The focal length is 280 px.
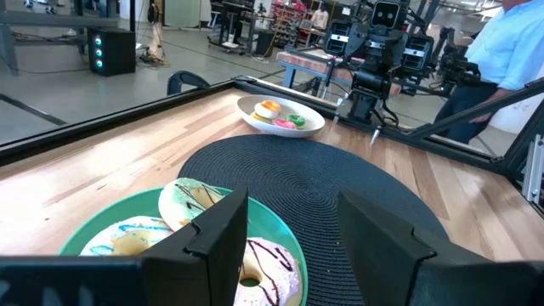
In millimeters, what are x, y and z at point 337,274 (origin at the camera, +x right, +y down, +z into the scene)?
(66, 123, 285)

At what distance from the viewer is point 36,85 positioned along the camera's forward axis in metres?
2.380

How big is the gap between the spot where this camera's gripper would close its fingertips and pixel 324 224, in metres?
0.256

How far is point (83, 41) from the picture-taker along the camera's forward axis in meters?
3.092

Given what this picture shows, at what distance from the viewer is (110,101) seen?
242.0 centimetres

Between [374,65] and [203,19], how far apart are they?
4748mm

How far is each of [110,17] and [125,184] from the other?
141.98 inches

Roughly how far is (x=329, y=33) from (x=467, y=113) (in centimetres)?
38.3

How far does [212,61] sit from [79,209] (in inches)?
153.08

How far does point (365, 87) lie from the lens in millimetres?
688

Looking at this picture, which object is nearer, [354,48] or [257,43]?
[354,48]

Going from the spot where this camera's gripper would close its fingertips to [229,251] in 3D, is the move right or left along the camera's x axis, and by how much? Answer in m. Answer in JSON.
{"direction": "left", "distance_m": 0.022}

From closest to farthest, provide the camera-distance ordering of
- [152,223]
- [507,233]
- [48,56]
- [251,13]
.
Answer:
[152,223] < [507,233] < [48,56] < [251,13]

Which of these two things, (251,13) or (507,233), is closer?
(507,233)

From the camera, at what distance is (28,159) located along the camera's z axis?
0.339m

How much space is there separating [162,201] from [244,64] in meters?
3.952

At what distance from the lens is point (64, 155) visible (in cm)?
35.9

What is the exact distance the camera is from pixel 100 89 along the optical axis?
260.1cm

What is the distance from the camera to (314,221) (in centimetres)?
35.3

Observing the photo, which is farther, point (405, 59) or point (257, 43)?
point (257, 43)

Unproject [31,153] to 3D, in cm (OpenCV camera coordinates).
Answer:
(-30.8, -0.3, 34.5)

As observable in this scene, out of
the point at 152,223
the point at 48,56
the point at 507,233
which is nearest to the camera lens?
the point at 152,223

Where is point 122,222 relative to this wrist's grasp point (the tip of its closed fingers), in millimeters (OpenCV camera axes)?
(-142, 39, 129)

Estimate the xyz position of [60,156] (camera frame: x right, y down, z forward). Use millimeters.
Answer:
(-279, 2, 356)

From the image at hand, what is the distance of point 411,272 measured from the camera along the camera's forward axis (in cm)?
6.2

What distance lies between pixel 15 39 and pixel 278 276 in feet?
13.109

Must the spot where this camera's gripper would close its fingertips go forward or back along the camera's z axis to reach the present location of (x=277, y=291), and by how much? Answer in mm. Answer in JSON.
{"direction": "forward", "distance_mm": 96}
